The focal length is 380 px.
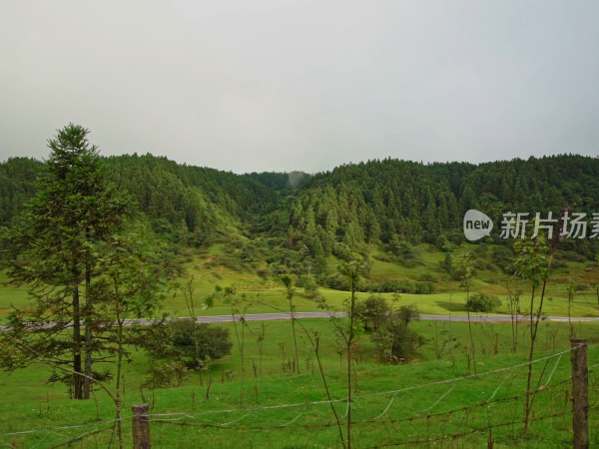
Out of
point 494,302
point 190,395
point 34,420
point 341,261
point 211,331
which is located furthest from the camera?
point 494,302

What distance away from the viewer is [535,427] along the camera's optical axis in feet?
27.6

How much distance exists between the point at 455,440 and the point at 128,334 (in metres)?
14.3

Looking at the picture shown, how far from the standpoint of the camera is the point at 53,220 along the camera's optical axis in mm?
15022

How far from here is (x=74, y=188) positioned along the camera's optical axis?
16117mm

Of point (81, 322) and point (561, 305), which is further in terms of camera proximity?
point (561, 305)

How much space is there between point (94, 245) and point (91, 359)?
12932 mm

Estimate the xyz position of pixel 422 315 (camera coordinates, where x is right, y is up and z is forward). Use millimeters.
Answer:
(14528, -10840, 45086)

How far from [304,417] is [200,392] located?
5612mm

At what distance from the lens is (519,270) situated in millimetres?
7590

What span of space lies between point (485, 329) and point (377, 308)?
524 inches

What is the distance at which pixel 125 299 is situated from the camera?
511cm

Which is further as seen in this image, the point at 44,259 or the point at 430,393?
the point at 44,259

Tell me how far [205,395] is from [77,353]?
651cm

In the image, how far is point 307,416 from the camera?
10615 mm

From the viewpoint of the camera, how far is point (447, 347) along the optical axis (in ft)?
99.7

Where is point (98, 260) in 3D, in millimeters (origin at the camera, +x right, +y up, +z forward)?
(-2804, -510, 5126)

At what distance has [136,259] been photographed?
5231 mm

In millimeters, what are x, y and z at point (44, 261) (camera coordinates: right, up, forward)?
(-11072, -1632, 15882)

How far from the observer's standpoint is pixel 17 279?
15.6 metres

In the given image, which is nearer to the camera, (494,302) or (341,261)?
(341,261)

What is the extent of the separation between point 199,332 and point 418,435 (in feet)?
71.8

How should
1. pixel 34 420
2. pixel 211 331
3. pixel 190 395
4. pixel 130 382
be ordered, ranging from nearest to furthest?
pixel 34 420 → pixel 190 395 → pixel 130 382 → pixel 211 331
